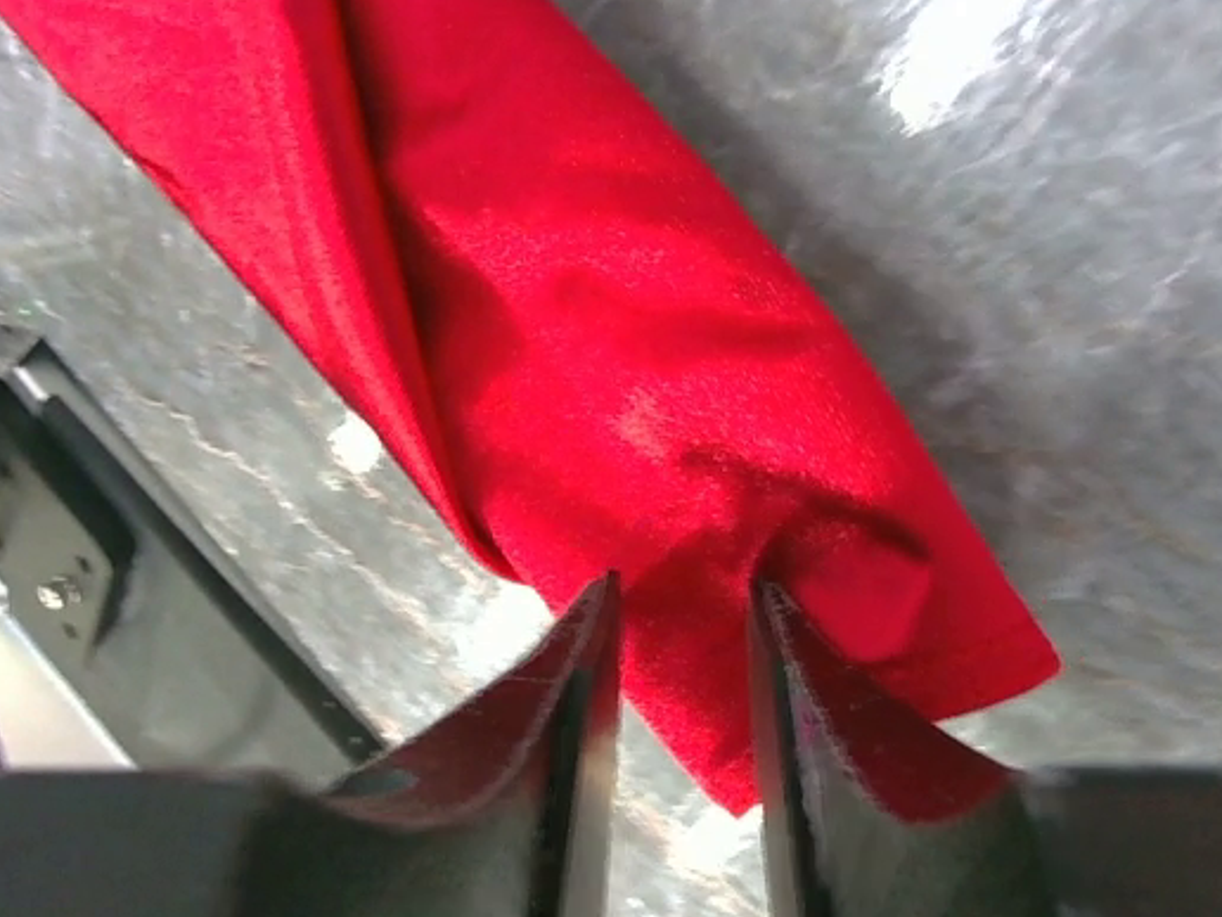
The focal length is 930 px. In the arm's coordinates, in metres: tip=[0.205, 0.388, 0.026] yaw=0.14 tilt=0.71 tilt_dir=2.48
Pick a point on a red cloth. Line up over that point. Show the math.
Red cloth: pixel (602, 375)
Going straight down, the gripper lands at: (684, 603)
Offset right in the image ≈ -0.012 m
Offset up in the image ≈ 0.036 m
Image right, in the arm's axes = (cos(yaw), sin(yaw)) = (cos(0.14), sin(0.14)) = (0.990, 0.140)
Image up, in the arm's axes = (-sin(yaw), cos(yaw)) = (-0.140, 0.990)
Move = offset right · image right + offset up · image up = -0.012 · (0.990, 0.140) + 0.036 · (-0.140, 0.990) = (-0.017, 0.034) m
Goal = tip + move = (0.205, 0.388) + (-0.017, 0.034) = (0.188, 0.422) m
Length of the move = √((-0.017)² + 0.034²) = 0.038 m
Already lined up (within 0.02 m)? 0.038 ≥ 0.02, so no
